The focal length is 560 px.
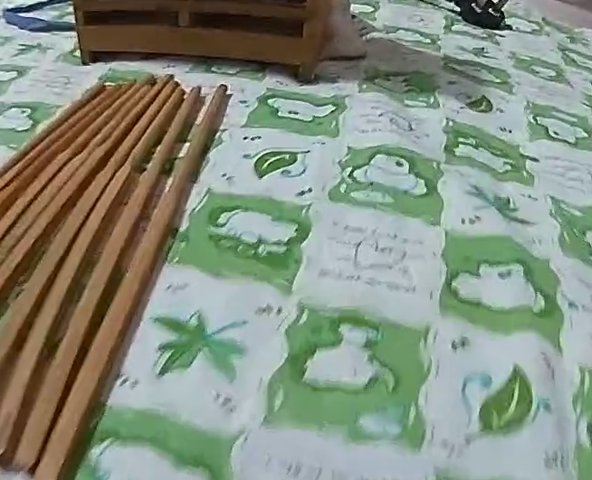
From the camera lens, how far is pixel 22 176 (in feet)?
0.69

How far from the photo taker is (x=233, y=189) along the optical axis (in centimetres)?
21.6

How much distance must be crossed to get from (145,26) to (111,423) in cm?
23.8

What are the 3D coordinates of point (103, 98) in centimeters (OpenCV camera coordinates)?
(-9.7, -7.5, 26.7)

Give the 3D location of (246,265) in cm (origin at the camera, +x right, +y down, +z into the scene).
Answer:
(-1.6, 0.8, 18.5)

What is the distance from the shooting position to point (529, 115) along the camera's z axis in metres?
0.29

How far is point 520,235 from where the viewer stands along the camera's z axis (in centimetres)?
20.6

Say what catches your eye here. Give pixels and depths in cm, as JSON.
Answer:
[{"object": "power plug", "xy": [482, 4], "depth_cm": 40.7}]

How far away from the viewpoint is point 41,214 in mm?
194

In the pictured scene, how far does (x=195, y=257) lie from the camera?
7.36 inches

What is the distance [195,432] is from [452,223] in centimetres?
12.5

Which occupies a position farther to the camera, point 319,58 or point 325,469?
point 319,58

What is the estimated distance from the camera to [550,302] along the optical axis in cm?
18.0

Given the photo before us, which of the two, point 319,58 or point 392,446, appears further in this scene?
point 319,58

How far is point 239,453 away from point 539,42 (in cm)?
40.3

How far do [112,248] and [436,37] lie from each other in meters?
0.29

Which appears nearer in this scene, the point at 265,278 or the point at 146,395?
the point at 146,395

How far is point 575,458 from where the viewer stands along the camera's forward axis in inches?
5.31
